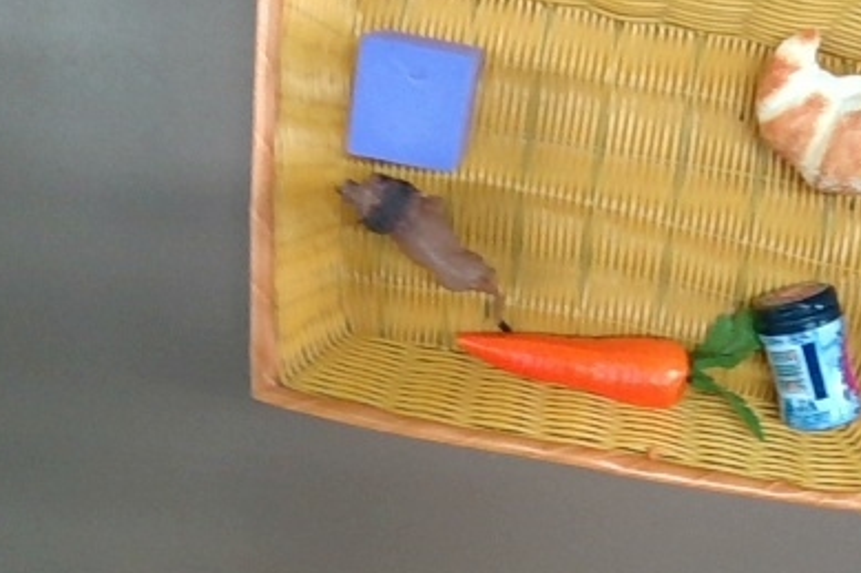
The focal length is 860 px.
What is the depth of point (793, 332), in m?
0.487
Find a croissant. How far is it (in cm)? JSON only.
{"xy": [846, 129], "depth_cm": 44.9}
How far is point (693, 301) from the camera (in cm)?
53.2
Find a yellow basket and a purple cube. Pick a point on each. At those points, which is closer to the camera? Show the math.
Yellow basket: at (625, 202), depth ≈ 51.9 cm
Purple cube: at (415, 85), depth ≈ 44.7 cm
Compare the depths: 44.7 < 51.9
Closer: purple cube
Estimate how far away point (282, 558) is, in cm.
59.8
